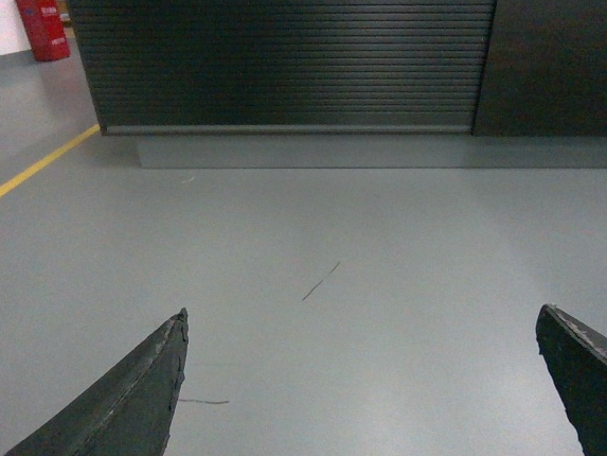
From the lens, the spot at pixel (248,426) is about 0.7 m away.
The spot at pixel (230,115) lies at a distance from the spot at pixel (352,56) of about 0.5 m.
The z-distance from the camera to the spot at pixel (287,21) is 1.3 m.
